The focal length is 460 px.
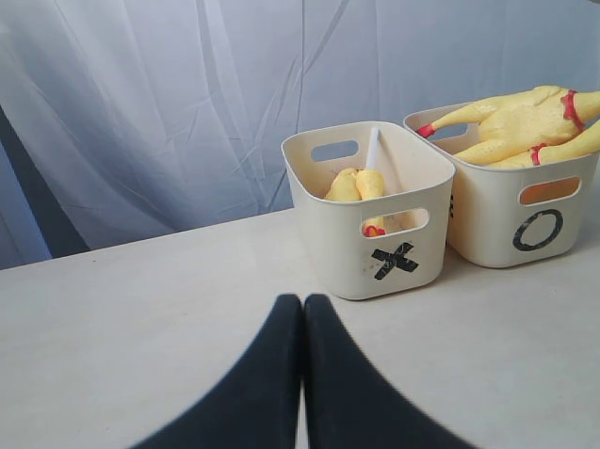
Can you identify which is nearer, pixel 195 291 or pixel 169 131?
pixel 195 291

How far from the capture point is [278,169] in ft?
3.004

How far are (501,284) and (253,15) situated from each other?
0.556 m

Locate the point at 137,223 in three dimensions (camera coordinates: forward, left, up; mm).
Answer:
(1034, 360, 3)

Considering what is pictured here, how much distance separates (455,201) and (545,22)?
51.5cm

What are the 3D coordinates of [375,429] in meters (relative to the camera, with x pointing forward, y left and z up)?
(0.064, -0.010, -0.028)

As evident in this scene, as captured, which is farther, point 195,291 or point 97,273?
point 97,273

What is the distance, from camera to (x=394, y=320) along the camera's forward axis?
0.539 metres

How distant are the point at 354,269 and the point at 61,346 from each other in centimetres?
35.8

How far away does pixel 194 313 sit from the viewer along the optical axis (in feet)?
1.923

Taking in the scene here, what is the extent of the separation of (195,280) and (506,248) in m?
0.409

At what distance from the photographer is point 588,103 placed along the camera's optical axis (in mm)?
561

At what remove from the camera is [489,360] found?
0.478 meters

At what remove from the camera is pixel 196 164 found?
2.932 feet

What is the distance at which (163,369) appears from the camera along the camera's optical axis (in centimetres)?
51.3

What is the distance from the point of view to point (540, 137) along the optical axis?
1.922 feet

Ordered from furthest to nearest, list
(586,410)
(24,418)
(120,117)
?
1. (120,117)
2. (24,418)
3. (586,410)

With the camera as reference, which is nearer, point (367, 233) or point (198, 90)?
point (367, 233)

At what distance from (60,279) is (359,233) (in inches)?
17.96

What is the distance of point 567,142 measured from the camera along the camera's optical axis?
56.2cm

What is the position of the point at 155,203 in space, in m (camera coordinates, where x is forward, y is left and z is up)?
(0.982, 0.305, 0.044)

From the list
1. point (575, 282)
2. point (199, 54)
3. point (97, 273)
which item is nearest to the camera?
point (575, 282)

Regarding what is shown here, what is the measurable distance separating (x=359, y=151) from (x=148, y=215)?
521 millimetres
